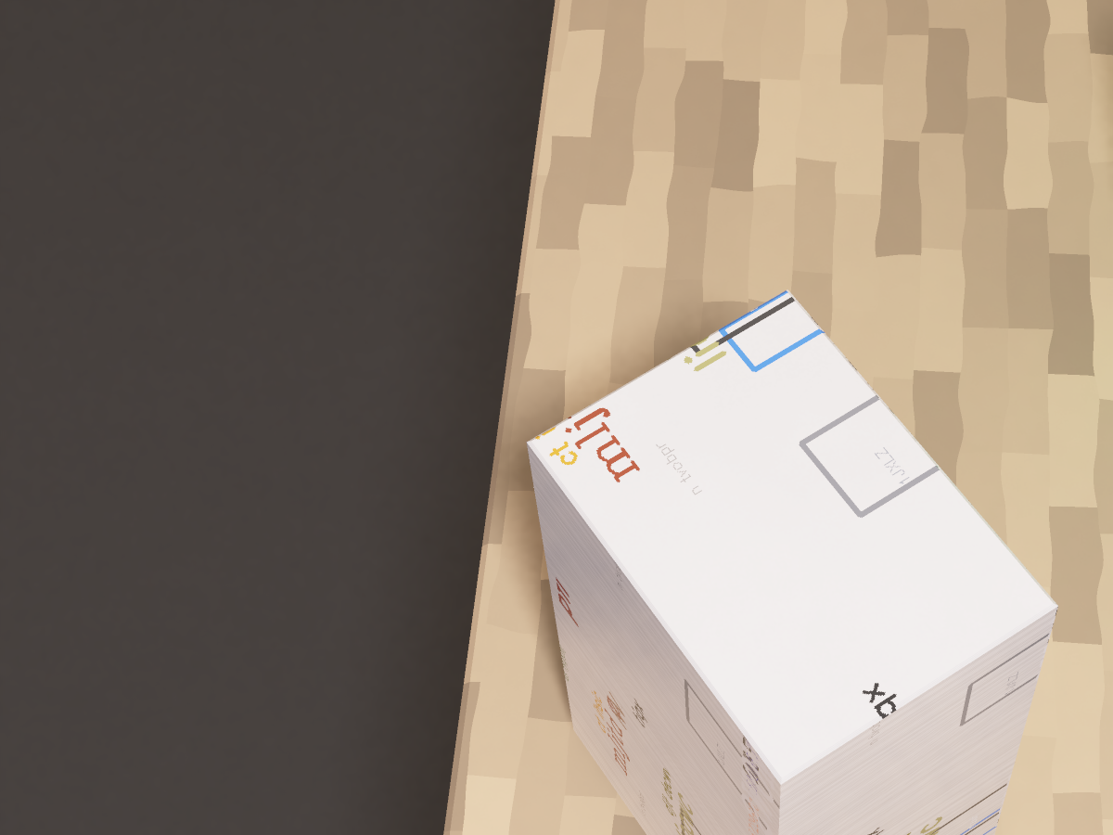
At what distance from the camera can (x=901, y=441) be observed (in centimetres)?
47.7

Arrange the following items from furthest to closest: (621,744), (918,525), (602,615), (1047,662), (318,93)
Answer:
(318,93) > (1047,662) > (621,744) > (602,615) > (918,525)

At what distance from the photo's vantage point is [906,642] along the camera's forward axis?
0.453m

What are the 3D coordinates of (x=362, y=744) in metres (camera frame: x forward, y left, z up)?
(1.358, 0.117, -0.198)

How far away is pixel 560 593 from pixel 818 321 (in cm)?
18.2

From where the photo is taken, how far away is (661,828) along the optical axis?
1.901 ft

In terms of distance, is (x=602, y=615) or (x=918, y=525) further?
(x=602, y=615)

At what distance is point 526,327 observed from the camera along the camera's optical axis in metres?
0.691

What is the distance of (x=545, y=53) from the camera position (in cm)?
162.1

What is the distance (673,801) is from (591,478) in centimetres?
10.8

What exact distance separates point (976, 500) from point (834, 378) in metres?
0.178

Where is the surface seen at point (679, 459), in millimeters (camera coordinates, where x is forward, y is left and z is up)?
(479, -26, -9)

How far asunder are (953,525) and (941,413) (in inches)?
8.00

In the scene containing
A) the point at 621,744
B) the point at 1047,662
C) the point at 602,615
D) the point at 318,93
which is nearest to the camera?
the point at 602,615

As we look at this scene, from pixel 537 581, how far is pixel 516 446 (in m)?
0.045

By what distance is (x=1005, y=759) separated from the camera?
1.712 feet

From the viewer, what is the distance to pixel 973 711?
1.567 ft

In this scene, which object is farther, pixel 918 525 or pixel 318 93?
pixel 318 93

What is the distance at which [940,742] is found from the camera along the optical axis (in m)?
0.481

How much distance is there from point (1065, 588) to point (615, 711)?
0.154 metres

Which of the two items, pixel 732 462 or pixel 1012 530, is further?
pixel 1012 530

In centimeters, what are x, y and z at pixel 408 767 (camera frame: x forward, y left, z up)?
(134.8, 8.9, -21.0)

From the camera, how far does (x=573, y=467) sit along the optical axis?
47.9cm
